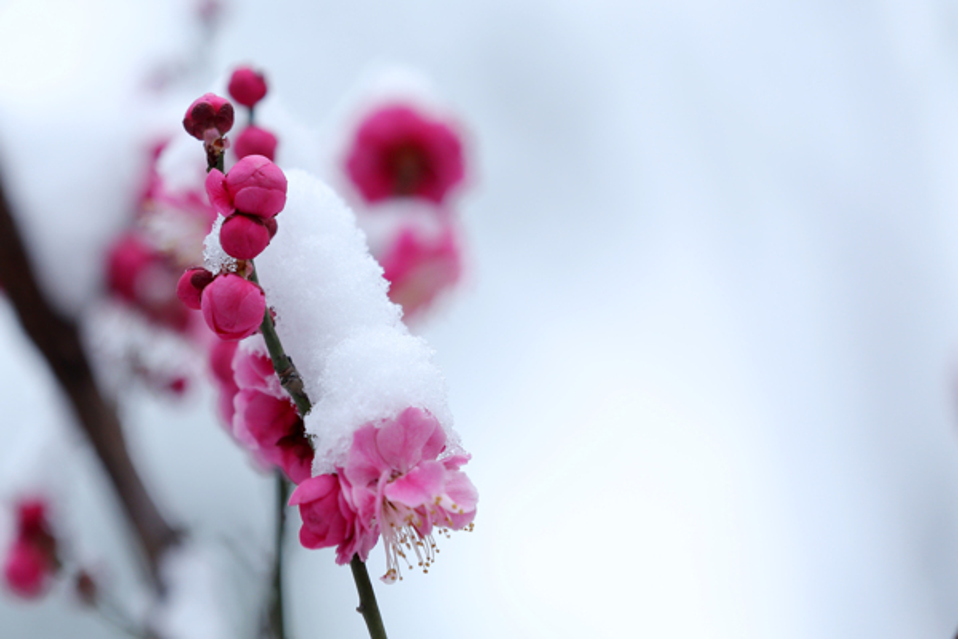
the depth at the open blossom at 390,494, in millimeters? 120
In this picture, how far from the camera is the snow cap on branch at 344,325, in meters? 0.141
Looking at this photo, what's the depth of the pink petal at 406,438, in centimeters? 12.4
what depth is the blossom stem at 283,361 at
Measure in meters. 0.125
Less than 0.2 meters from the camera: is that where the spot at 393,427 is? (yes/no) yes
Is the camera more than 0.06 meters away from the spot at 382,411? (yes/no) yes
